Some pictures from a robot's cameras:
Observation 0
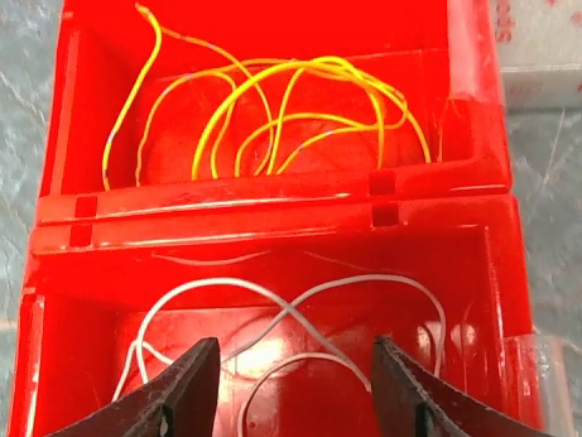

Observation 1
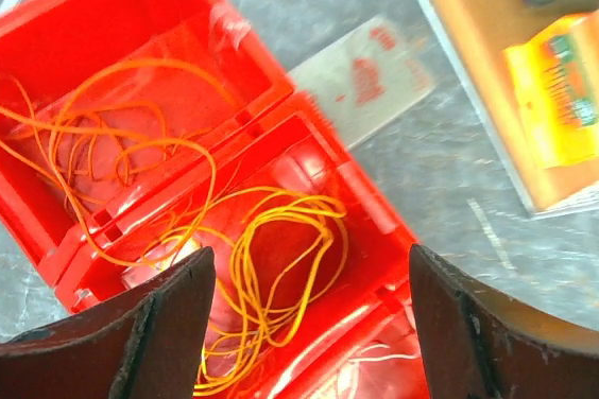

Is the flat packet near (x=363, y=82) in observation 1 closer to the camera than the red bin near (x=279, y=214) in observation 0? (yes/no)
No
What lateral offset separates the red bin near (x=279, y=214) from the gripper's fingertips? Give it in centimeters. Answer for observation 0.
Left 0.4cm
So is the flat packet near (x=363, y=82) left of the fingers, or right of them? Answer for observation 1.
Right
